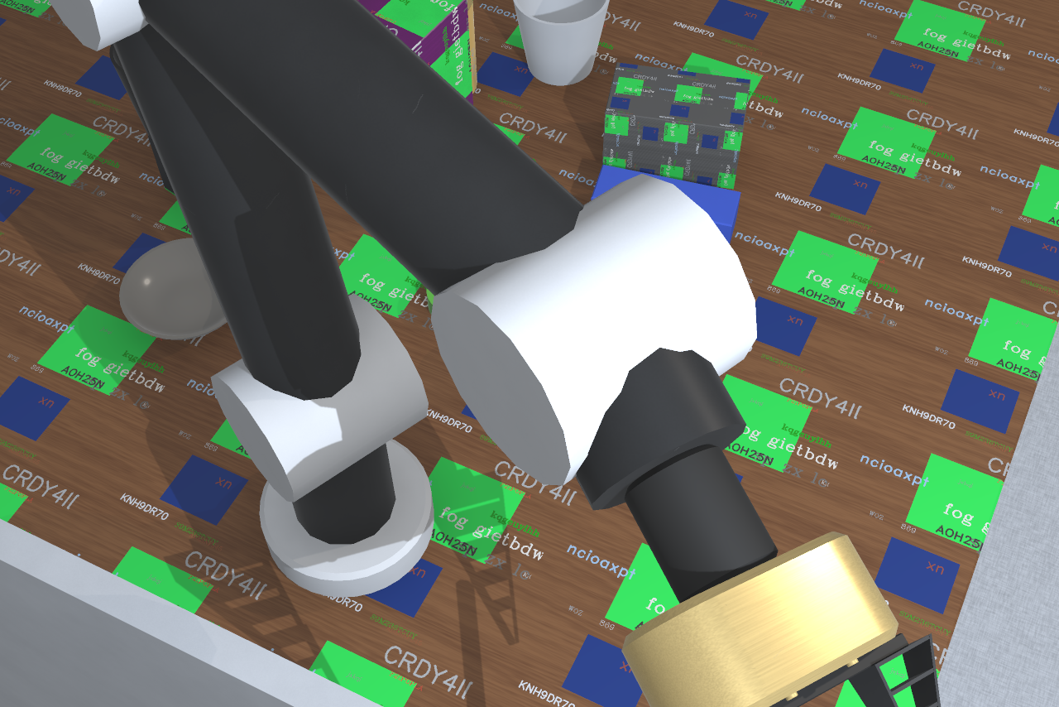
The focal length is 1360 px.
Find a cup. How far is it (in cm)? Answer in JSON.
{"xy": [560, 42], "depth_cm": 125.4}
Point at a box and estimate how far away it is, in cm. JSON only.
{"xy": [675, 123], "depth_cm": 117.9}
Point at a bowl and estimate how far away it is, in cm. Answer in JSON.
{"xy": [170, 293], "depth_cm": 116.2}
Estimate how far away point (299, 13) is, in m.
0.602
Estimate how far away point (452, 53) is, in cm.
110.1
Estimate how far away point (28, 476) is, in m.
1.062
